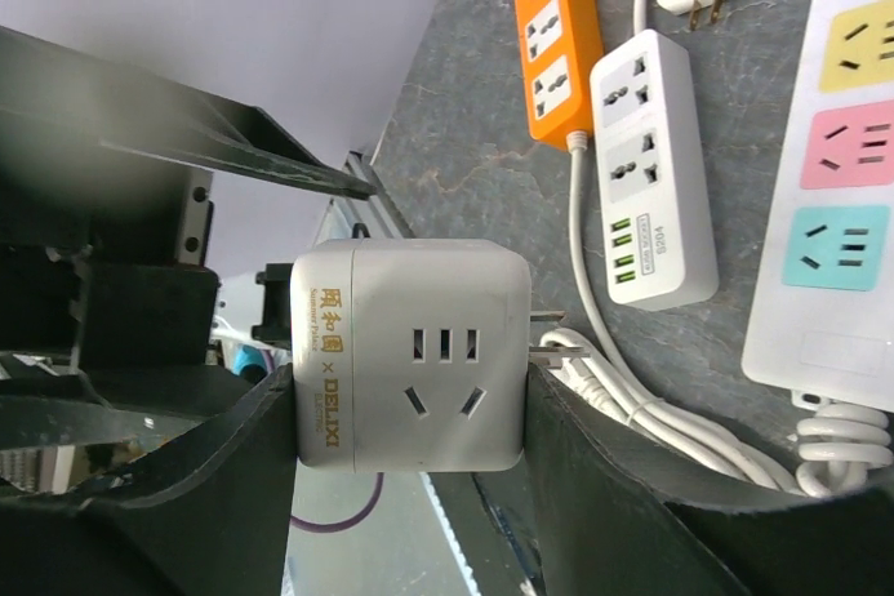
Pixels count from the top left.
<question>If the box drawn around the long white power strip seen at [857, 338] is expanded until it covers the white plug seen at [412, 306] too, which vertical edge of the box stays where it was, the left or right one?</question>
<answer>right</answer>
<question>If the long white power strip and the white plug swapped places, would the long white power strip end up closer to the camera than it is now?</question>
<answer>yes</answer>
<question>To get the white plug sliding away from the long white power strip, which side of it do I hit, left or right, camera view?</question>
<answer>right</answer>
